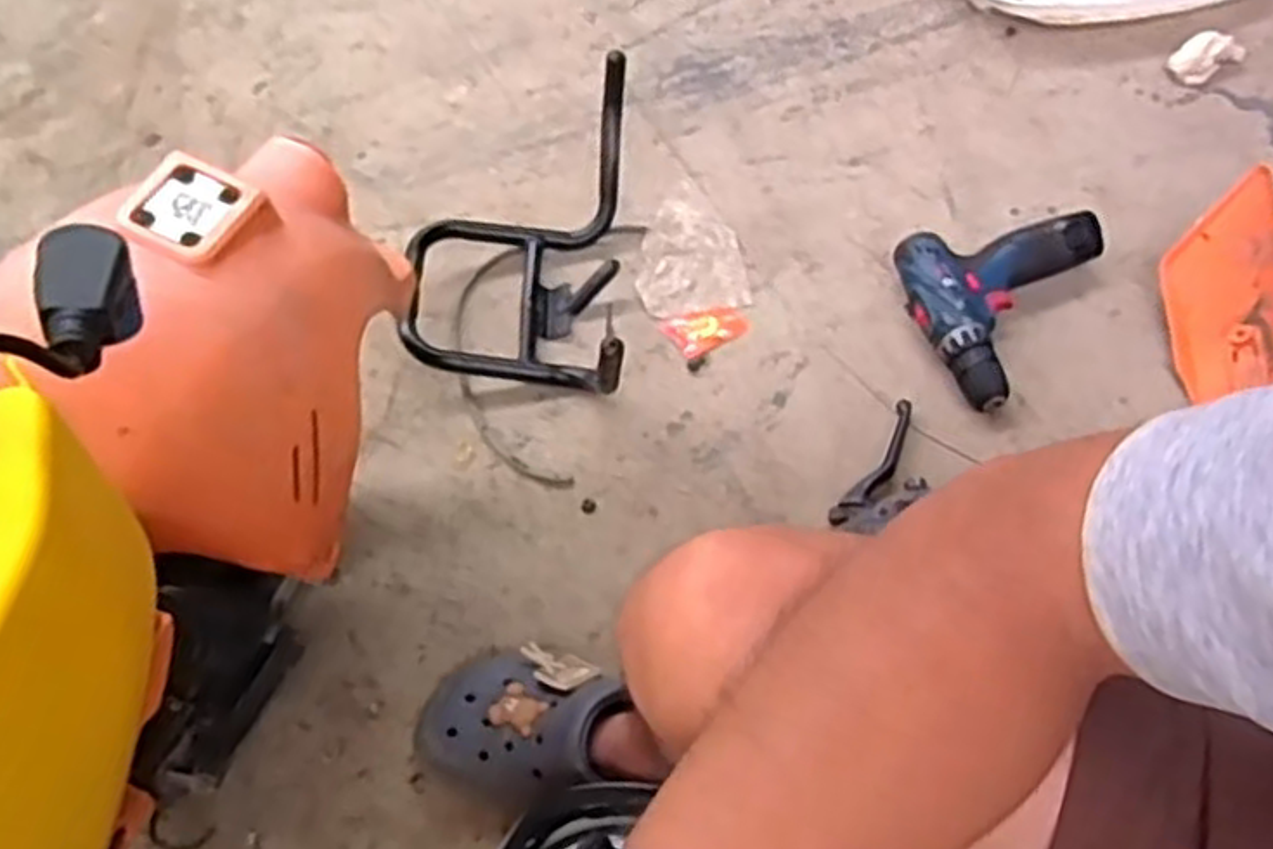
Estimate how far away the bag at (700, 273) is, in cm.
104.3
